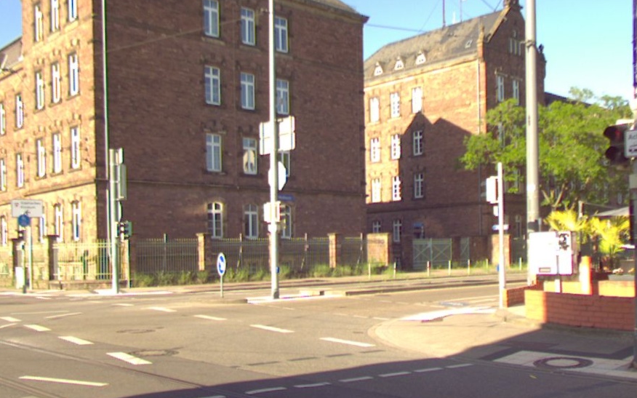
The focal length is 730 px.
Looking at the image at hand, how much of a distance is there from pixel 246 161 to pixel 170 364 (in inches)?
1384

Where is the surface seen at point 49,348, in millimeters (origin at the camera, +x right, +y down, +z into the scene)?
(-4574, 2479, 12160)

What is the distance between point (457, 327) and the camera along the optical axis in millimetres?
14310

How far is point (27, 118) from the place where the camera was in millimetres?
43424

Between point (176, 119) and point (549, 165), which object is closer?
point (176, 119)

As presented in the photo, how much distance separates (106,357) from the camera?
11.0 metres

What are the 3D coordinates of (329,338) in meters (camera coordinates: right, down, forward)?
(0.21, 2.59, 13.67)

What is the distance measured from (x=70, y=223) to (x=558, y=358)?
32988 mm

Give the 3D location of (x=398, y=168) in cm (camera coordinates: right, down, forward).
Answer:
(728, -270, 6721)

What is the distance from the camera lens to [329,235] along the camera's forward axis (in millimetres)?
47638

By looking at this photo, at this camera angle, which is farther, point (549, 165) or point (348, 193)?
point (549, 165)

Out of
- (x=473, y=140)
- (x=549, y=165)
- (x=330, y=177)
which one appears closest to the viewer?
(x=330, y=177)

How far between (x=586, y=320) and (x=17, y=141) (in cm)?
4351

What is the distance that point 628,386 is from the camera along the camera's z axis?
8523 millimetres

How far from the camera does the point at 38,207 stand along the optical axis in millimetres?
36665

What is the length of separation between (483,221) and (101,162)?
111 ft

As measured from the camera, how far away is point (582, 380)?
28.8ft

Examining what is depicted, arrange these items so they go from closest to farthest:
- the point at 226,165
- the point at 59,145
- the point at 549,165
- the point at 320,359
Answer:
the point at 320,359, the point at 59,145, the point at 226,165, the point at 549,165

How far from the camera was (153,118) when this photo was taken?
39.3 m

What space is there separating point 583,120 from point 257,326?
4226cm

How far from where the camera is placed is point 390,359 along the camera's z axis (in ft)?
35.0

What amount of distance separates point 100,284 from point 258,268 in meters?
11.1

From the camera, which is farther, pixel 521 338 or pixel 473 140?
pixel 473 140
